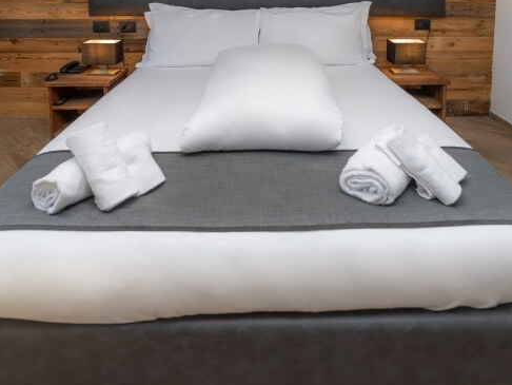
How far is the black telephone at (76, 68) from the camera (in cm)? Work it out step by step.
Edges: (60, 68), (89, 67)
Actual size across the line of sight ~ 17.0 cm
Size in the image = sqrt((89 - 60)**2 + (68 - 67)**2) = 29 px
Focal length ~ 630 px
Depth = focal length * actual size / size in the image = 630 * 17.0 / 29 = 369.3 cm
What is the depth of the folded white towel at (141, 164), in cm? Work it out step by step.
Edges: (131, 132), (151, 191)
Actual size across the line of sight ~ 16.6 cm
Size in the image = sqrt((151 - 131)**2 + (191 - 132)**2) = 62 px
Depth = focal length * actual size / size in the image = 630 * 16.6 / 62 = 168.7 cm
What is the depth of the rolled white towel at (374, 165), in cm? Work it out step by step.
Edges: (387, 127), (387, 205)
Actual size across the line of sight ~ 19.5 cm
Size in the image = 205 - 127 = 78 px
Depth = focal length * actual size / size in the image = 630 * 19.5 / 78 = 157.5 cm
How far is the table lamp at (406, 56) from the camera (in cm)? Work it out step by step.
Edges: (386, 56), (426, 56)
Actual size across the line of sight ~ 23.1 cm
Size in the image = 426 - 386 = 40 px
Depth = focal length * actual size / size in the image = 630 * 23.1 / 40 = 363.8 cm
